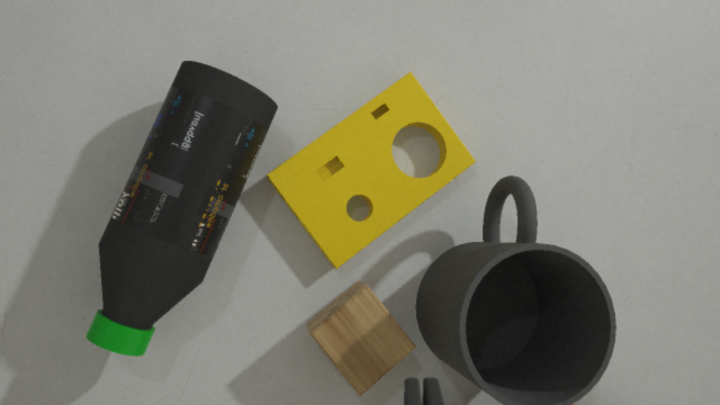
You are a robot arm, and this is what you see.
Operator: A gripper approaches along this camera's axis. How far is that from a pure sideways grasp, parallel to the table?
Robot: 80°
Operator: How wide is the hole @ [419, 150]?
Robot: 0.034 metres
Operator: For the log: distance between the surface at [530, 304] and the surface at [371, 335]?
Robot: 0.111 metres
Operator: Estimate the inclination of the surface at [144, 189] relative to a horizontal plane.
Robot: 30°
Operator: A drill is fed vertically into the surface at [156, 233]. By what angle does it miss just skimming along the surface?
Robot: 88°
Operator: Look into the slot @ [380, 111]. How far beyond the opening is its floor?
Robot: 0.007 metres
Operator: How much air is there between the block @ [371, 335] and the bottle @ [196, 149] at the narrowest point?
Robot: 0.062 metres
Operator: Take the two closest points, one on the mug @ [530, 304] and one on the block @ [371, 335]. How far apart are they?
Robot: 0.011 metres
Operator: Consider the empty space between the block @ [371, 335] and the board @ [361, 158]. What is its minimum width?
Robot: 0.014 metres
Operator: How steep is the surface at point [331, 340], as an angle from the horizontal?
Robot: 0°
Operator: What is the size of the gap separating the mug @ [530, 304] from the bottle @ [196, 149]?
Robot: 0.118 metres
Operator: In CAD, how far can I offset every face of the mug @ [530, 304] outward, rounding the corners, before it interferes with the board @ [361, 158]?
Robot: 0.022 metres
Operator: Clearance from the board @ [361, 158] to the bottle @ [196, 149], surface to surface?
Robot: 0.011 metres
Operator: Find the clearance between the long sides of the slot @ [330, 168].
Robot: 0.008 metres
